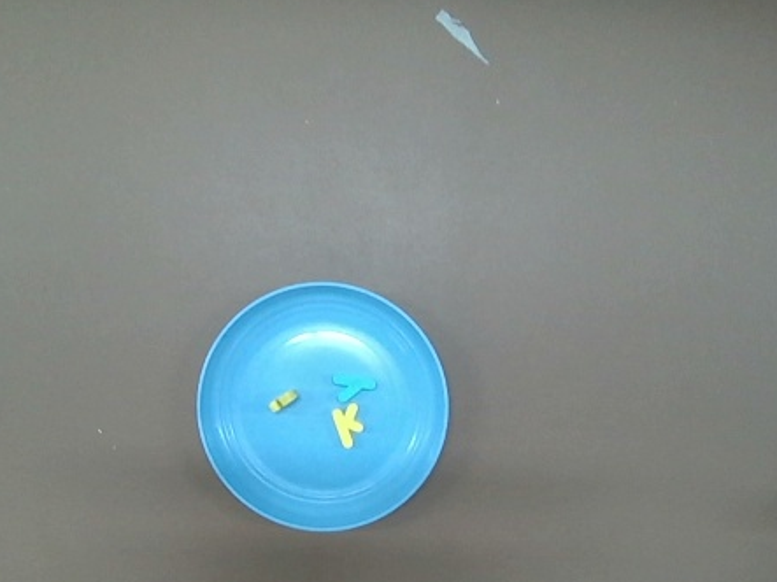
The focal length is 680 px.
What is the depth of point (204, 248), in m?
0.547
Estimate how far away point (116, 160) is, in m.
0.542
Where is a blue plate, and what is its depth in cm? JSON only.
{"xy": [295, 472], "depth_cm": 55.4}
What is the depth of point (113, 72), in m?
0.536
